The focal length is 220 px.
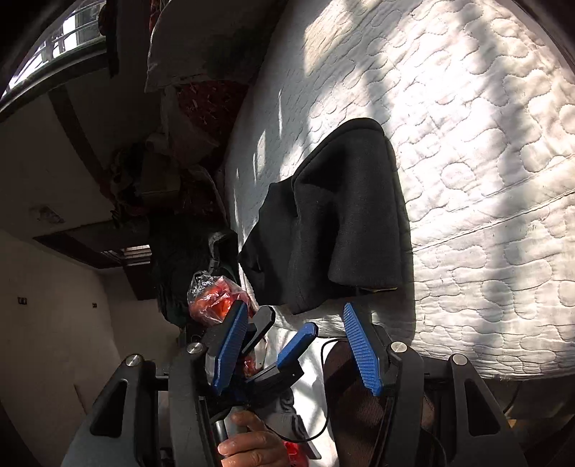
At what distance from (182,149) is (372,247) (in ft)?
2.748

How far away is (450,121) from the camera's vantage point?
0.090m

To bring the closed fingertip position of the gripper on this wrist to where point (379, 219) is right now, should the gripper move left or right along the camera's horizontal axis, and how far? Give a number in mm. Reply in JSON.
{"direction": "right", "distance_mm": 54}

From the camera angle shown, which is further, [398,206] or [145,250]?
[145,250]

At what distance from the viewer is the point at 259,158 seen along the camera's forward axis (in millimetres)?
377

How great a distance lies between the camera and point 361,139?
12.6 centimetres

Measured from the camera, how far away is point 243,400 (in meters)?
0.189

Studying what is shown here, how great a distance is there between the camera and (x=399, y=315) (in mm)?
169

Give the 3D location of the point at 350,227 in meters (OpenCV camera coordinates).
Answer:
(0.037, -0.012, 0.138)

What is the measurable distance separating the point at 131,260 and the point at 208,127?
11.837ft

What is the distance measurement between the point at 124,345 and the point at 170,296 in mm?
4014

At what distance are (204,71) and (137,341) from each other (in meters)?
4.601

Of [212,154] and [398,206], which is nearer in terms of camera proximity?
[398,206]

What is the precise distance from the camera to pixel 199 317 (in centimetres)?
63.9

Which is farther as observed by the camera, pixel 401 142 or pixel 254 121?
pixel 254 121

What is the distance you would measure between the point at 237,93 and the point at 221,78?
136mm

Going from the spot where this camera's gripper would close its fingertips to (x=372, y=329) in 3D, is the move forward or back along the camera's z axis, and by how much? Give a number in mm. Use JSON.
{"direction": "back", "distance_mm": 37}

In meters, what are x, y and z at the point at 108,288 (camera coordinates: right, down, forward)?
(-3.611, 0.822, 3.156)

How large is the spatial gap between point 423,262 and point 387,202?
0.049 m

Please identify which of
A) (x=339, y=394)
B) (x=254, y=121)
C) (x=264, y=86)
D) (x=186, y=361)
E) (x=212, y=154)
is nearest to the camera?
(x=186, y=361)

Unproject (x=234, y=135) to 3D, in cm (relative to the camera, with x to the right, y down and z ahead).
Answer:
(-17.5, -33.6, 59.5)

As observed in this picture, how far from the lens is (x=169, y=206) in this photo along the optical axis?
3.229 feet

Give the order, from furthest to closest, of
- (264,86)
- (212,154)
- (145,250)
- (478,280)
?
(145,250), (212,154), (264,86), (478,280)

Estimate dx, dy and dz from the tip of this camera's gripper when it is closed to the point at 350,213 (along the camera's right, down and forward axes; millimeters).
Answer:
(37, -58, 10)

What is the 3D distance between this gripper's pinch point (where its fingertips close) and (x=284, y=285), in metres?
0.189

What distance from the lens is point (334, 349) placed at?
288mm

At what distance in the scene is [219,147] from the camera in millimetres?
707
